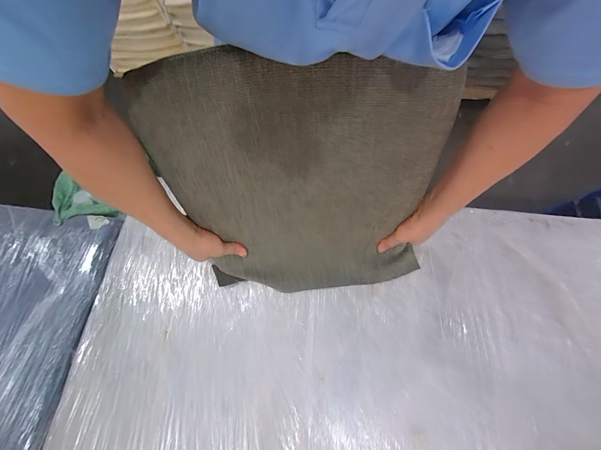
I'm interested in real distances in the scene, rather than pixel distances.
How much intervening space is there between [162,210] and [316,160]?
9.51 inches

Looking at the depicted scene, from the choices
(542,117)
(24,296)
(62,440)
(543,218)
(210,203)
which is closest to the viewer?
(542,117)

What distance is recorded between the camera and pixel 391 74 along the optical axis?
30.3 cm

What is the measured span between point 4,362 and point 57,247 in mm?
237

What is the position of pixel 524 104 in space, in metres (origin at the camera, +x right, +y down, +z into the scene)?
(0.266, -0.143, 0.303)

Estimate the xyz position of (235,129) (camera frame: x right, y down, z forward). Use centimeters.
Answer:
(-8.5, -12.5, 33.6)

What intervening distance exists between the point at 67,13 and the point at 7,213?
2.353 feet

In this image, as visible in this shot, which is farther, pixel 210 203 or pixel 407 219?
pixel 407 219

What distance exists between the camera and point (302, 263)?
1.822 ft

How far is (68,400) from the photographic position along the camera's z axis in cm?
50.3

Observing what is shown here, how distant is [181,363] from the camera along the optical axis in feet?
1.67

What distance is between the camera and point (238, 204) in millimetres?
433

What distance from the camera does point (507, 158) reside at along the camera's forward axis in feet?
1.12

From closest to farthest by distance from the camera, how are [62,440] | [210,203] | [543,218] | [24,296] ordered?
[210,203]
[62,440]
[24,296]
[543,218]

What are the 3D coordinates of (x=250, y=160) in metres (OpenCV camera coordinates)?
(-0.072, -0.094, 0.370)

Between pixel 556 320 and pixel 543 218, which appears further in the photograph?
pixel 543 218

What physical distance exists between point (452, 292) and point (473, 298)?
0.132 feet

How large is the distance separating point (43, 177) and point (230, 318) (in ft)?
5.47

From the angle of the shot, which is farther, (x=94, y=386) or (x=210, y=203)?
(x=94, y=386)

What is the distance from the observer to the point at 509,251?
1.899 feet

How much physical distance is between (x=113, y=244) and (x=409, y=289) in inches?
27.04

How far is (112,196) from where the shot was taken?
1.027 feet

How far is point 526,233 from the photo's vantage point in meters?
0.59
